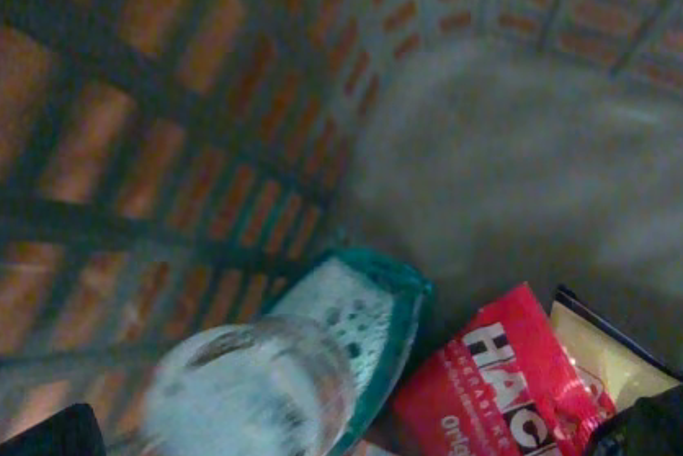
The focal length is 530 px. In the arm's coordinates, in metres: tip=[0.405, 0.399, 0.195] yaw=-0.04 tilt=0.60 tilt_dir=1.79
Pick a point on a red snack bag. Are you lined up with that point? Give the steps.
Red snack bag: at (484, 380)
Spot straight below the gripper: (428, 352)
Gap right in the picture ≈ 0.027 m
Gap up in the picture ≈ -0.008 m
Picture right, in the arm's axes = (cos(yaw), sin(yaw)) = (cos(-0.04), sin(-0.04)) = (0.999, -0.040)
Picture up, in the arm's axes = (-sin(yaw), cos(yaw)) = (0.040, 0.999)
Move = gap right · picture right + gap up · picture up = 0.027 · (0.999, -0.040) + (-0.008) · (0.040, 0.999) = (0.027, -0.009) m
Target = tip + move = (0.405, 0.399) + (0.027, -0.009) = (0.432, 0.390) m
Distance to move = √(0.027² + (-0.009)²) = 0.028 m
Lined up (within 0.02 m)? 0.028 ≥ 0.02, so no
